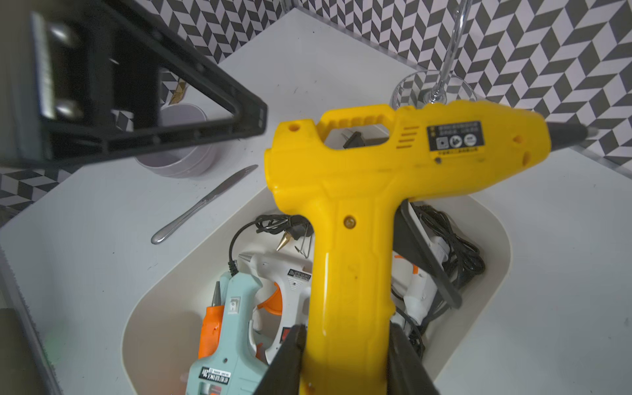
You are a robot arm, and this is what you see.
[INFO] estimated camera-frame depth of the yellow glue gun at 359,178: 8 cm.
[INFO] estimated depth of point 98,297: 31 cm.
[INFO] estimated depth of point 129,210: 36 cm.
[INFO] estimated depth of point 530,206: 33 cm.
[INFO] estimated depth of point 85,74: 8 cm.
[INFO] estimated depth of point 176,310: 27 cm.
